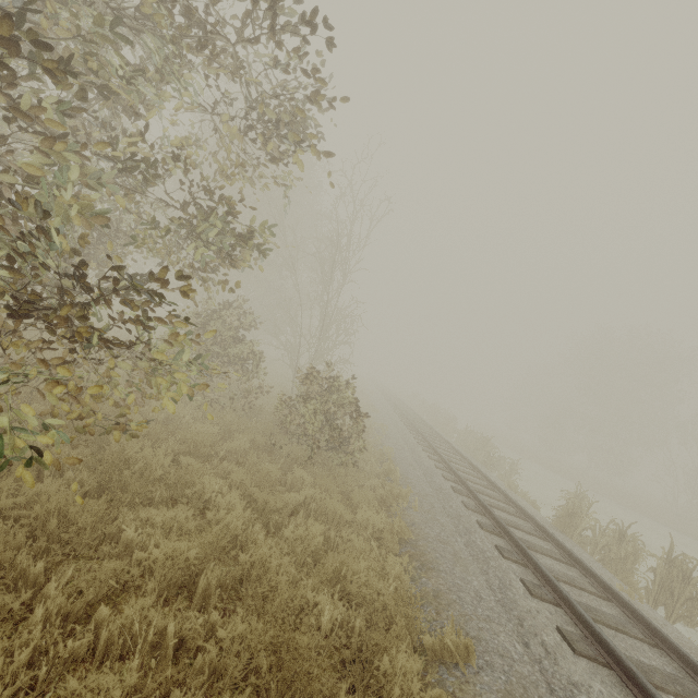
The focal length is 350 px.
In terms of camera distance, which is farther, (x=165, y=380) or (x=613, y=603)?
(x=613, y=603)

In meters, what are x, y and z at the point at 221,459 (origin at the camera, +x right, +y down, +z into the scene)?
(-2.66, 2.32, 7.31)

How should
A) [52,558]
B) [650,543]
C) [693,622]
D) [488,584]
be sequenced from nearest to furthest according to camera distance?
[52,558]
[488,584]
[693,622]
[650,543]

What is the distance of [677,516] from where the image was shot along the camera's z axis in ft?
95.5

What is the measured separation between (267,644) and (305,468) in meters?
4.50

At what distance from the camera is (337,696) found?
309 centimetres

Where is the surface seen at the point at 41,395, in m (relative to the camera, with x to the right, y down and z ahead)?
(-2.53, 0.38, 2.87)

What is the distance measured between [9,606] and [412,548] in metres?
5.08

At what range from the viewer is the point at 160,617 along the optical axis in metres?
3.01

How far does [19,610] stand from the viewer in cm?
271

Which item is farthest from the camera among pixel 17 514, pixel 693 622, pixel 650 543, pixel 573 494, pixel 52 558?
pixel 650 543

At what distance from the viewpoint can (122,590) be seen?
3.49m

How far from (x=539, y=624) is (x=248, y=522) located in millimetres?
4039

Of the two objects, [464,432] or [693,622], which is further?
[464,432]

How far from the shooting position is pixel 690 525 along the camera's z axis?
2767 centimetres

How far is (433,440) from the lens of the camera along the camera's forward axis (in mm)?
16984

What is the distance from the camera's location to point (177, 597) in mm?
3662

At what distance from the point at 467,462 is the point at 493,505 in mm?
4758

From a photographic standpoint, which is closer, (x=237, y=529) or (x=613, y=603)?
(x=237, y=529)

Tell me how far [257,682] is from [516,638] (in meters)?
3.26
